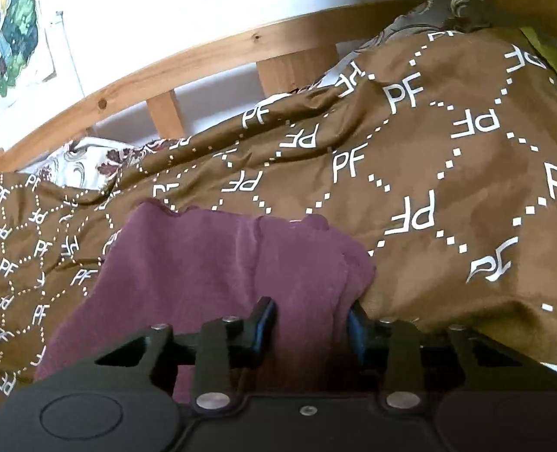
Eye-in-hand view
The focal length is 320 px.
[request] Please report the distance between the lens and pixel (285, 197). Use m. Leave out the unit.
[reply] 0.256
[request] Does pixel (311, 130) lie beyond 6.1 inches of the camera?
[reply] Yes
